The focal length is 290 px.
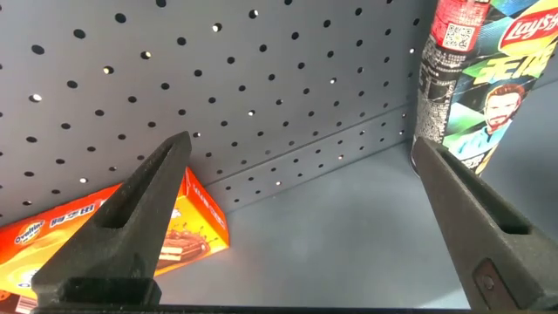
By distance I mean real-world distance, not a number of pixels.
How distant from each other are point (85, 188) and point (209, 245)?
0.395 ft

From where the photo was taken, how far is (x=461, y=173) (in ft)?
0.331

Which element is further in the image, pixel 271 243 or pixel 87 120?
pixel 271 243

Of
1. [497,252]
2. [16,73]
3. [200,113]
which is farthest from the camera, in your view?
[200,113]

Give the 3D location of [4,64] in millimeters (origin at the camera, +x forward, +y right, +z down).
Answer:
(161, -159, -56)

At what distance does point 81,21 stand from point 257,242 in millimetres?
231

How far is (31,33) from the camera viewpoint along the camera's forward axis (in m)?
0.155

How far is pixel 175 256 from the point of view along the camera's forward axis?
0.912 ft

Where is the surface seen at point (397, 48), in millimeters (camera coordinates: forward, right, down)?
(242, 99, -96)

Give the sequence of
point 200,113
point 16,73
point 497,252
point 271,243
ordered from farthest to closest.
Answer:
point 271,243, point 200,113, point 16,73, point 497,252

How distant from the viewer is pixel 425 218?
0.903ft

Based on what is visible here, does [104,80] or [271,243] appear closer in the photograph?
[104,80]

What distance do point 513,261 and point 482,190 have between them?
0.088 feet

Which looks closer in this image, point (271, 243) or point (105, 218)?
point (105, 218)

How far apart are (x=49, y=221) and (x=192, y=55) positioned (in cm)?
17.8

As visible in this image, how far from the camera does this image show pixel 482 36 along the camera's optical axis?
17.4 cm

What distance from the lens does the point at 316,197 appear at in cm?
31.3

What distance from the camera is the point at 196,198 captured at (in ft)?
0.796

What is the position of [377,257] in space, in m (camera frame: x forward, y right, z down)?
(0.262, 0.088, 0.089)

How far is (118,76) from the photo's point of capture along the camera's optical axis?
0.186 meters

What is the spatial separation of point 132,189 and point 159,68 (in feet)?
0.423

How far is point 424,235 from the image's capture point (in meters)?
0.265

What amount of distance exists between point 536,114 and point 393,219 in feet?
0.689
